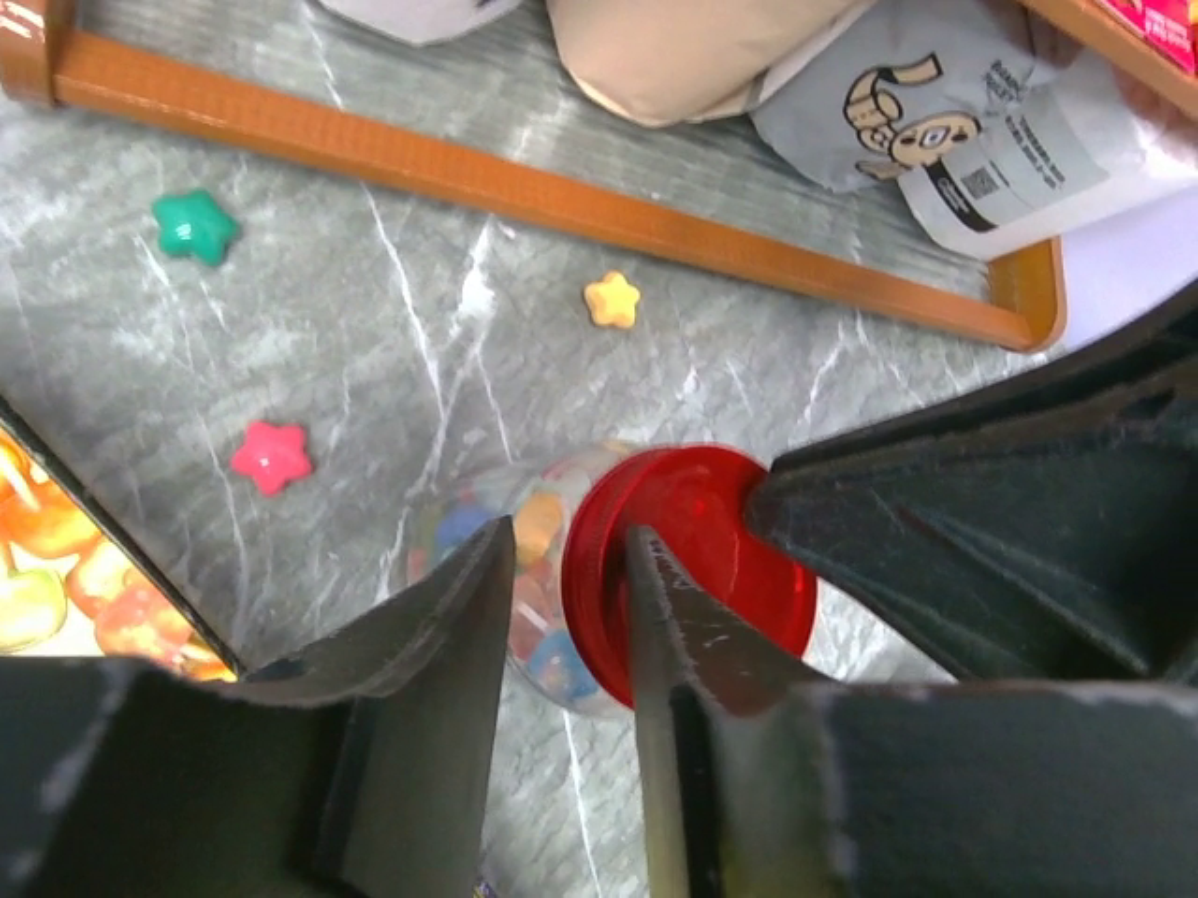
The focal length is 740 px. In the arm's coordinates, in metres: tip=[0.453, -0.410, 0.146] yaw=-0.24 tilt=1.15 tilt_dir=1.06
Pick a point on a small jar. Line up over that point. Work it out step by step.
Small jar: pixel (588, 631)
Where the gripper would land: (552, 542)
Error right in the image ~ 0.006 m
Error up in the image ~ -0.018 m
Image right, in the arm's axes = (cos(yaw), sin(yaw)) = (cos(-0.24), sin(-0.24)) = (0.971, -0.238)
Image up, in the arm's axes = (-sin(yaw), cos(yaw)) = (0.238, 0.971)
Move = error right * image right + error up * image up = 0.006 * (0.971, -0.238) + (-0.018) * (0.238, 0.971) = (0.002, -0.019) m
New position = tip + move = (0.453, -0.410) + (0.002, -0.019) = (0.455, -0.429) m
Distance to move = sqrt(0.002**2 + (-0.019)**2) = 0.019 m
Already lined up (within 0.02 m)? 0.019 < 0.02, so yes
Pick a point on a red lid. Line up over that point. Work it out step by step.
Red lid: pixel (684, 491)
Where the gripper would land: (552, 542)
Error right in the image ~ 0.029 m
Error up in the image ~ 0.012 m
Image right, in the arm's axes = (cos(yaw), sin(yaw)) = (cos(-0.24), sin(-0.24)) = (0.971, -0.238)
Image up, in the arm's axes = (-sin(yaw), cos(yaw)) = (0.238, 0.971)
Move = error right * image right + error up * image up = 0.029 * (0.971, -0.238) + 0.012 * (0.238, 0.971) = (0.031, 0.005) m
New position = tip + move = (0.453, -0.410) + (0.031, 0.005) = (0.484, -0.405) m
Distance to move = sqrt(0.031**2 + 0.005**2) = 0.031 m
Already lined up (within 0.02 m)? 0.031 >= 0.02, so no
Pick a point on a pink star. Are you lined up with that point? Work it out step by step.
Pink star: pixel (272, 457)
Where the gripper would land: (552, 542)
Error right in the image ~ -0.045 m
Error up in the image ~ 0.031 m
Image right, in the arm's axes = (cos(yaw), sin(yaw)) = (cos(-0.24), sin(-0.24)) = (0.971, -0.238)
Image up, in the arm's axes = (-sin(yaw), cos(yaw)) = (0.238, 0.971)
Move = error right * image right + error up * image up = -0.045 * (0.971, -0.238) + 0.031 * (0.238, 0.971) = (-0.036, 0.041) m
New position = tip + move = (0.453, -0.410) + (-0.036, 0.041) = (0.417, -0.369) m
Distance to move = sqrt((-0.036)**2 + 0.041**2) = 0.055 m
Lined up (within 0.02 m)? 0.055 >= 0.02, so no
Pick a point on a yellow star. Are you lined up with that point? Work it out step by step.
Yellow star: pixel (613, 298)
Where the gripper would land: (552, 542)
Error right in the image ~ 0.075 m
Error up in the image ~ 0.108 m
Image right, in the arm's axes = (cos(yaw), sin(yaw)) = (cos(-0.24), sin(-0.24)) = (0.971, -0.238)
Image up, in the arm's axes = (-sin(yaw), cos(yaw)) = (0.238, 0.971)
Move = error right * image right + error up * image up = 0.075 * (0.971, -0.238) + 0.108 * (0.238, 0.971) = (0.099, 0.087) m
New position = tip + move = (0.453, -0.410) + (0.099, 0.087) = (0.552, -0.323) m
Distance to move = sqrt(0.099**2 + 0.087**2) = 0.132 m
Lined up (within 0.02 m)? 0.132 >= 0.02, so no
